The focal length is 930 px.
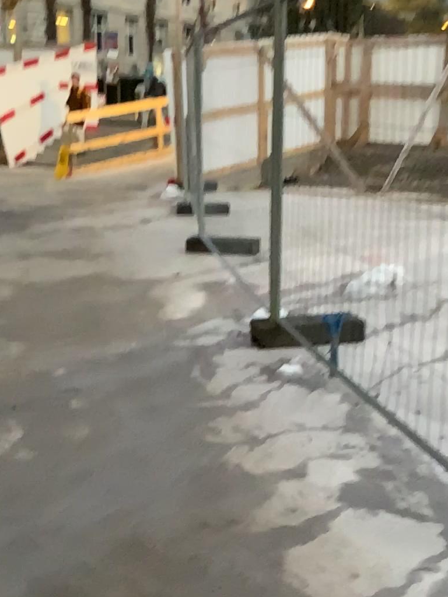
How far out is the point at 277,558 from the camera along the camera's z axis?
3.00 m

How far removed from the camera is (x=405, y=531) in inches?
124

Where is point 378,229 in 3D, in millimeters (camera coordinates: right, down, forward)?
(661, -292, 3968)

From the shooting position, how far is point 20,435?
409cm

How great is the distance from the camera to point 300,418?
4228 mm

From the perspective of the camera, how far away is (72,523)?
325 cm

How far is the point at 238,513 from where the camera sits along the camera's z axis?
3.31m

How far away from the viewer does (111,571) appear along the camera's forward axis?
9.55 ft

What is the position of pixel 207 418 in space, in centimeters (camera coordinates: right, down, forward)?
(-7, 55, 426)

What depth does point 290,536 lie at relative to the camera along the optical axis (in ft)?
10.3

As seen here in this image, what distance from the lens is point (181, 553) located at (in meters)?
3.03
